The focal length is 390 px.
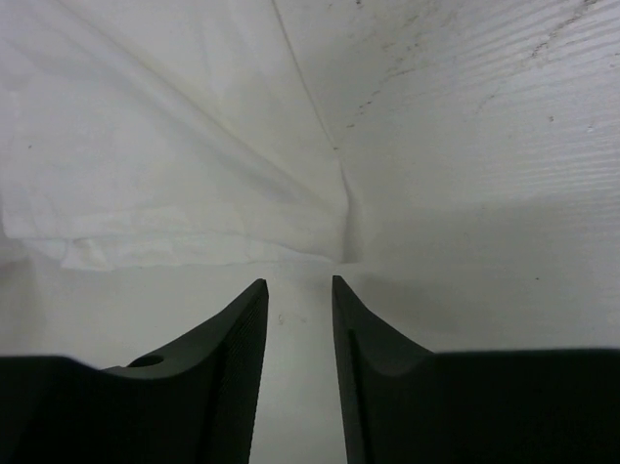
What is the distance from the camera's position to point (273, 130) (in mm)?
188

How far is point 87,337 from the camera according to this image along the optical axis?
0.31 meters

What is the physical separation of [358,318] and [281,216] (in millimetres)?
102

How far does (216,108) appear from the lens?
0.663ft

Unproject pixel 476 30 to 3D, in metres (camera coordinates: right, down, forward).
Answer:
(0.060, -0.073, 0.138)

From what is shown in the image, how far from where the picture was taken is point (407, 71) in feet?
0.50

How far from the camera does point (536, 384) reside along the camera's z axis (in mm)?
32

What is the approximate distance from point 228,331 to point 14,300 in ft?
1.26

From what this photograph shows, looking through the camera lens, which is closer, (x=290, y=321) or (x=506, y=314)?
(x=506, y=314)

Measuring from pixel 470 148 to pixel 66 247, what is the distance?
0.987ft

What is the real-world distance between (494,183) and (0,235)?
41.4cm

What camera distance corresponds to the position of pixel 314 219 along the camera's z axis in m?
0.19

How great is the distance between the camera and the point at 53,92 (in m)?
0.27

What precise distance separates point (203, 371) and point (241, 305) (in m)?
0.05

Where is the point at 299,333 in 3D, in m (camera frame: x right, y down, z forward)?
(-0.005, 0.054, 0.203)

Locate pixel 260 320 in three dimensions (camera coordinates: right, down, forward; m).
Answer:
(-0.015, 0.027, 0.117)

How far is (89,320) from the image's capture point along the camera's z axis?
0.30 metres

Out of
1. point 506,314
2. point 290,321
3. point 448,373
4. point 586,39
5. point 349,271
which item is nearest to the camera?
point 448,373

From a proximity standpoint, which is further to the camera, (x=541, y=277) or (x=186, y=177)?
(x=186, y=177)

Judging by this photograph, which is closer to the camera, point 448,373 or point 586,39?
point 448,373

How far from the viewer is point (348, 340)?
0.09m

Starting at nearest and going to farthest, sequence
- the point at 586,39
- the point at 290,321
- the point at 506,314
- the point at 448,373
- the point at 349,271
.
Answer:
1. the point at 448,373
2. the point at 586,39
3. the point at 506,314
4. the point at 349,271
5. the point at 290,321

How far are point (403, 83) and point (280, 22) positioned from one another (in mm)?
66
